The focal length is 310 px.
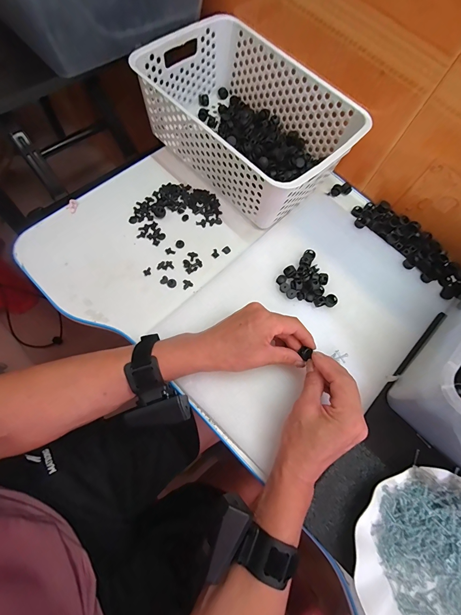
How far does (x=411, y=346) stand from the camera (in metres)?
0.425

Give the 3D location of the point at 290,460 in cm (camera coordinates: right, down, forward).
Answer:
(6.1, 15.5, 31.2)

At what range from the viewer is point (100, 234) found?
0.452 m

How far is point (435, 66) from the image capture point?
357 mm

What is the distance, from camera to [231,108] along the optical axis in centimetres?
55.4

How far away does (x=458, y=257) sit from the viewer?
0.483 metres

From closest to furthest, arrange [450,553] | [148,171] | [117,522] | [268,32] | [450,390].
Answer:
1. [450,390]
2. [450,553]
3. [117,522]
4. [148,171]
5. [268,32]

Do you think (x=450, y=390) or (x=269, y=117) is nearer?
(x=450, y=390)

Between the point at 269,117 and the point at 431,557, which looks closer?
the point at 431,557

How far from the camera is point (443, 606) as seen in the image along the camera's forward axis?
31.3 cm

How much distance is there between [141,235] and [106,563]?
461mm

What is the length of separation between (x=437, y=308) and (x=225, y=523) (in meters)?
0.404

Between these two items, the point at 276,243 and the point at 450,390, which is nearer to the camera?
the point at 450,390

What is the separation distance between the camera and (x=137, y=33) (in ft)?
1.405

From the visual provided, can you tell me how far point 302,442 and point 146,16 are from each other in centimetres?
58.1

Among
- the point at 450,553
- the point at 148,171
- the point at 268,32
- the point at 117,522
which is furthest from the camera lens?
the point at 268,32

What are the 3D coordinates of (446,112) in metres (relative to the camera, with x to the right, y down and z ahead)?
(0.265, -0.240, 0.378)

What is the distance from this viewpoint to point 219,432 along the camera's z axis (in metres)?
0.374

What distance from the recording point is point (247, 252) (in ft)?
1.510

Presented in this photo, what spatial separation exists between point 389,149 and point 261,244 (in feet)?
0.768

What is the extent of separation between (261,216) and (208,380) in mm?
253

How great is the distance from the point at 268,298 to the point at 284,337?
0.082m

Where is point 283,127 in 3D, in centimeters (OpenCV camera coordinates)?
(9.2, -31.5, 53.7)
